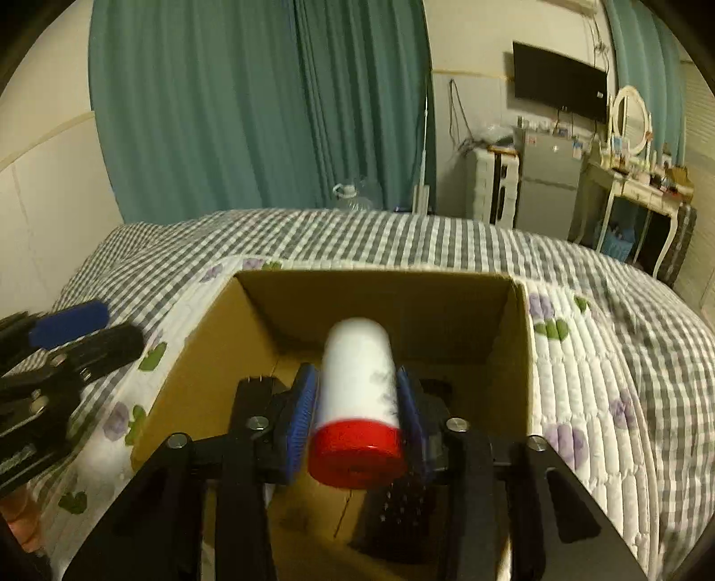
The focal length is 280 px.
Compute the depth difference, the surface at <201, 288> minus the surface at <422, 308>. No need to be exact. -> 0.15 metres
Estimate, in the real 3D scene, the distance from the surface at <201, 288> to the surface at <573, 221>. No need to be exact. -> 2.19 metres
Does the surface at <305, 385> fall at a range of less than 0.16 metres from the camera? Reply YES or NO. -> YES
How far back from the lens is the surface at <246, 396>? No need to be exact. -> 0.22 metres
